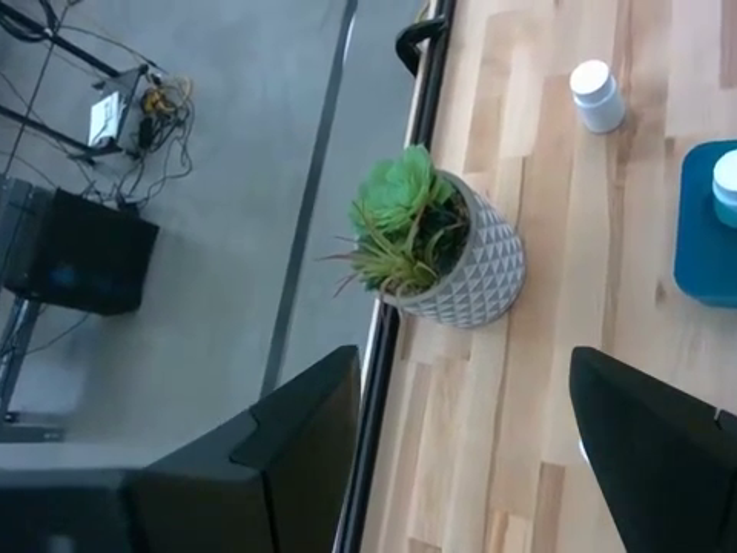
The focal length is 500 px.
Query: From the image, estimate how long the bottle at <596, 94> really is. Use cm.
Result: 7.6 cm
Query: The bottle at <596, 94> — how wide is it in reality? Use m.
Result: 0.040 m
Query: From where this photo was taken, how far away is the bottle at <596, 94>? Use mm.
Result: 463 mm
